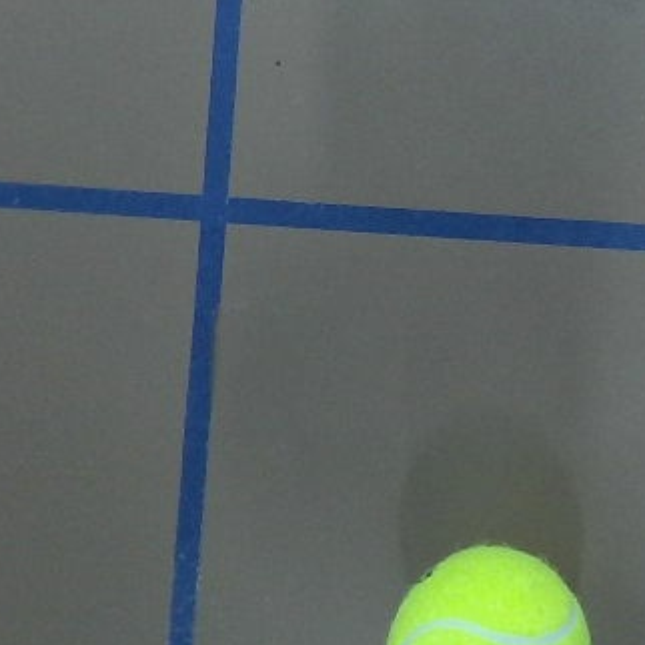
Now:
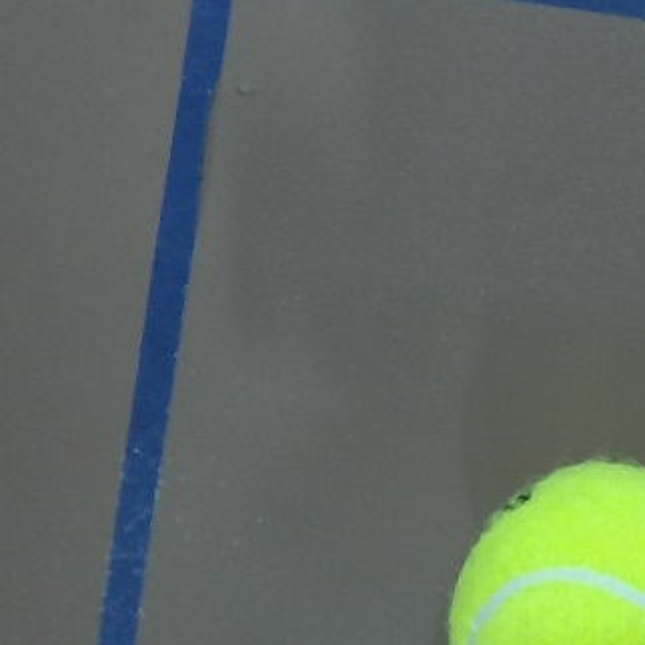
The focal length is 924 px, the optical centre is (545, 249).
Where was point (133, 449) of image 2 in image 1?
[179, 556]
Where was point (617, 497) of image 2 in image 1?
[483, 571]
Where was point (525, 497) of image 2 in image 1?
[429, 574]
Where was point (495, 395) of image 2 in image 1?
[419, 502]
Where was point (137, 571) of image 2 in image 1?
[187, 640]
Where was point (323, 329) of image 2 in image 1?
[300, 465]
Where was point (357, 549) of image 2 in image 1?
[334, 615]
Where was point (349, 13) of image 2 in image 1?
[302, 253]
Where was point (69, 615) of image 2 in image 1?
out of view
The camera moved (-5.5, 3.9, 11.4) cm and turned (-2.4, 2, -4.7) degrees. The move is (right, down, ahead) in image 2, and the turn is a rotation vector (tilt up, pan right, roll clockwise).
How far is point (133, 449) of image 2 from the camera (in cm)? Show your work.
In image 1: (179, 556)
Lens distortion: small
With the camera's turn undone = (179, 556) rotated by (2.4, -2, 4.7) degrees = (123, 486)
Disparity in y = 486 - 449 = 37 px
Pixels from centre = 486 - 249 = 237 px
Depth = (focal length × move down - pixels from centre × move ahead) / disparity = (924 × 3.9 - 237 × 11.4) / 37 = (3603.6 - 2701.8) / 37 = 901.8 / 37 = 24.4 cm
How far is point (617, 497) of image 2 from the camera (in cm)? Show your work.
In image 1: (483, 571)
Lens distortion: small
With the camera's turn undone = (483, 571) rotated by (2.4, -2, 4.7) degrees = (427, 522)
Disparity in x = 427 - 617 = -190 px
Pixels from centre = 427 - 545 = -118 px
Depth = (focal length × move right - pixels from centre × move ahead) / disparity = (924 × (-5.5) - (-118) × 11.4) / (-190) = (-5082 - (-1345.2)) / (-190) = -3736.8 / (-190) = 19.7 cm
